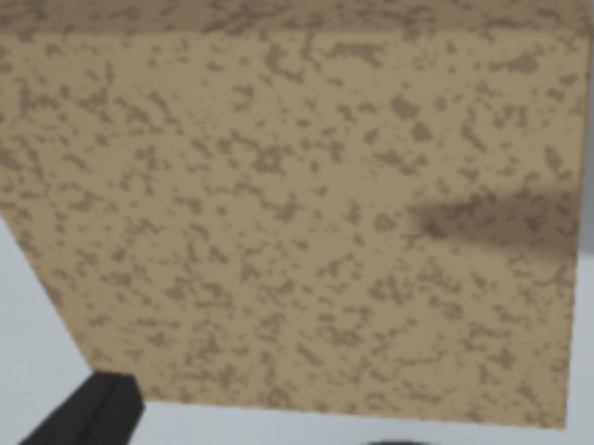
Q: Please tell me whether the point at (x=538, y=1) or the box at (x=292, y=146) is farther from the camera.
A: The box at (x=292, y=146).
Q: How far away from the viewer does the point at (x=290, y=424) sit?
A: Roughly 36.4 cm.
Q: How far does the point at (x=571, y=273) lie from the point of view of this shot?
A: Roughly 14.7 cm.
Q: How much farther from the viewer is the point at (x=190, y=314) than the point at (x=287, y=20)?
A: Roughly 5.5 cm.
